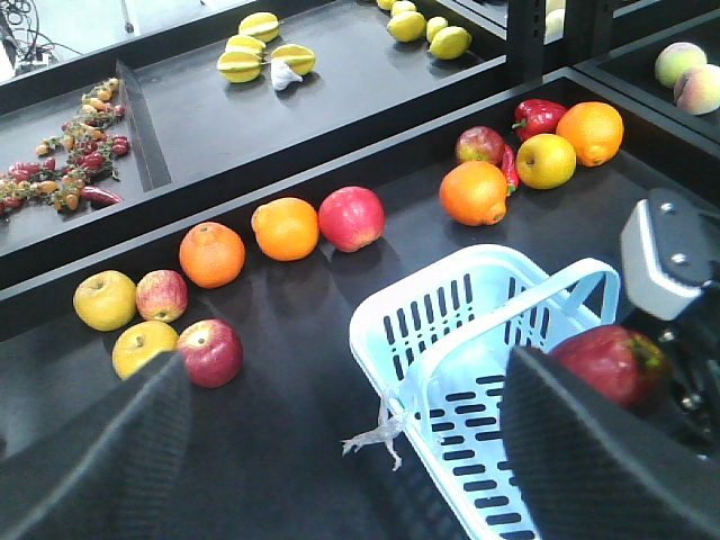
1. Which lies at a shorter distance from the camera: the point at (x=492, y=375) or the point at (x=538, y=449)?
I'd say the point at (x=538, y=449).
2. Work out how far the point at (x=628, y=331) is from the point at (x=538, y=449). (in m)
Close to 0.289 m.
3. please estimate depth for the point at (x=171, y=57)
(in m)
About 1.436 m from the camera.
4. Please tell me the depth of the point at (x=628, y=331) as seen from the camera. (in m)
Maybe 0.354 m.
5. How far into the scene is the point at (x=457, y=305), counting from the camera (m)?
Depth: 0.611 m.
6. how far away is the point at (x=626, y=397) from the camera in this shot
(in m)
The camera is 0.322 m from the point at (x=626, y=397).
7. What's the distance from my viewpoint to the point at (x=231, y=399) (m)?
Roughly 0.669 m from the viewpoint.
